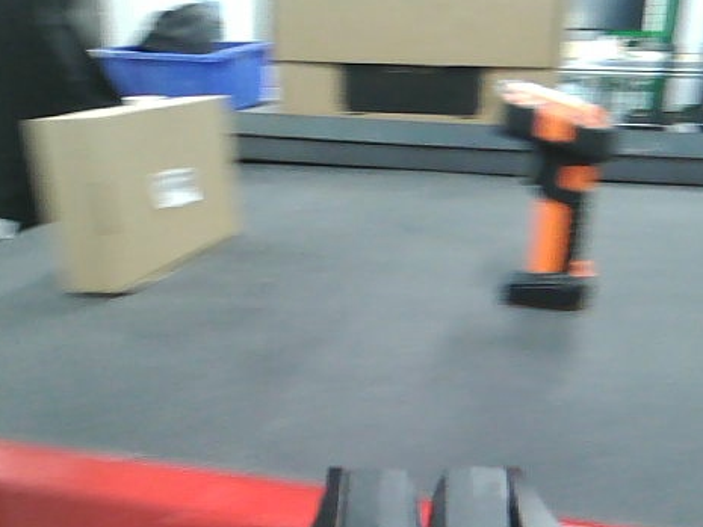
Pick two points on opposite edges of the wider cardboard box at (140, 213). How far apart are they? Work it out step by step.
Real size ≈ 14.6 cm
Edges: (123, 106), (151, 278)
Size in pixels = √((151 − 123)² + (278 − 106)²) = 174 px
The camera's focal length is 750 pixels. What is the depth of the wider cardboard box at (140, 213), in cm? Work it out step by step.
Distance = focal length × real size / size in pixels = 750 × 14.6 / 174 = 62.9 cm
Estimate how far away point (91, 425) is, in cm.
43.8
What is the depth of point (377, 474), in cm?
10.9
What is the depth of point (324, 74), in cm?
152.3
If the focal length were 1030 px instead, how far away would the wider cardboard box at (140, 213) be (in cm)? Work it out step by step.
Distance = focal length × real size / size in pixels = 1030 × 14.6 / 174 = 86.4 cm
